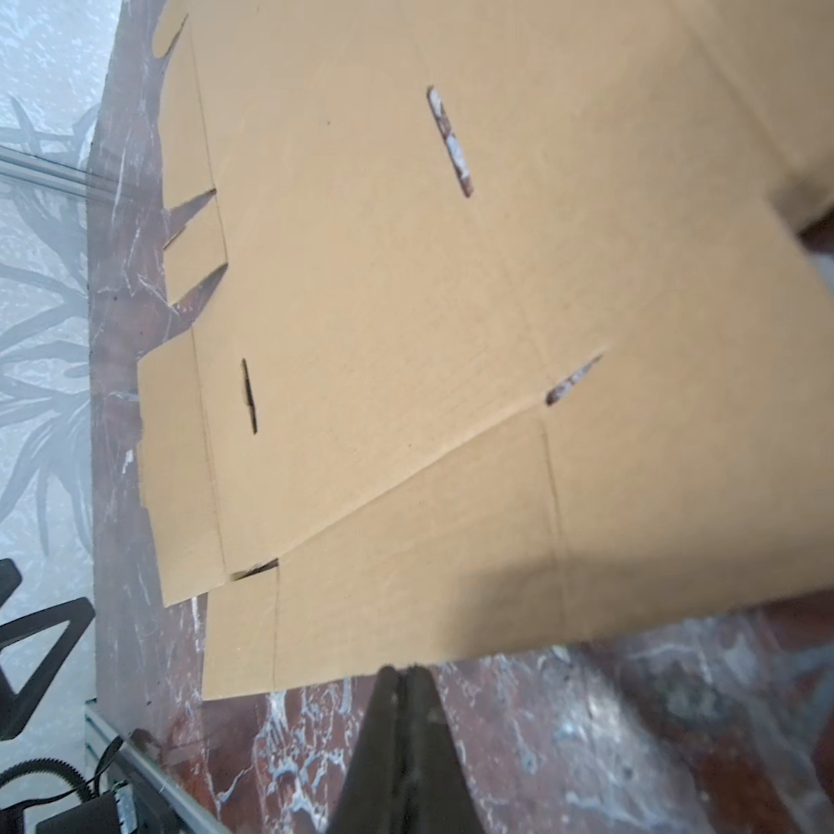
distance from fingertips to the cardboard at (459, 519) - 0.041 metres
